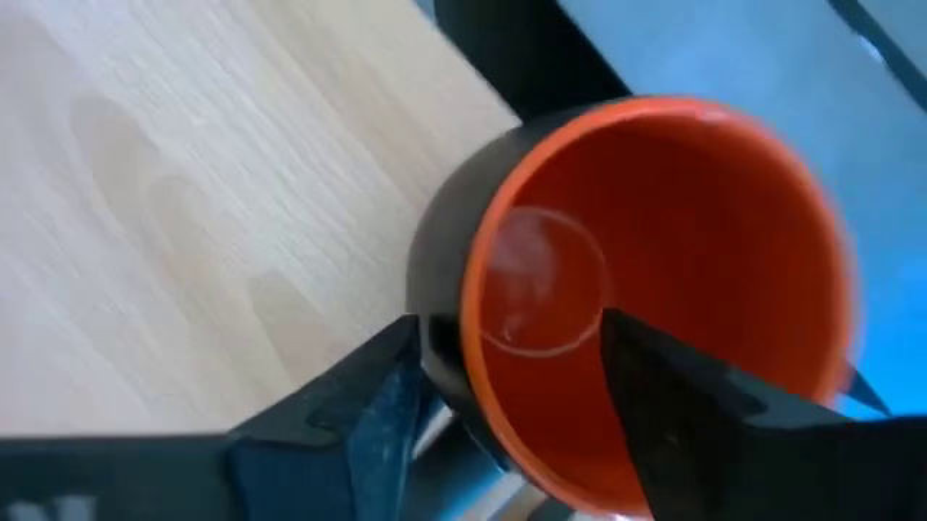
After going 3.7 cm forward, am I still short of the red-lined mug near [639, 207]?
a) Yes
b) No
a)
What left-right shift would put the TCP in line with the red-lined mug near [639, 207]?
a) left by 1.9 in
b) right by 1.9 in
b)
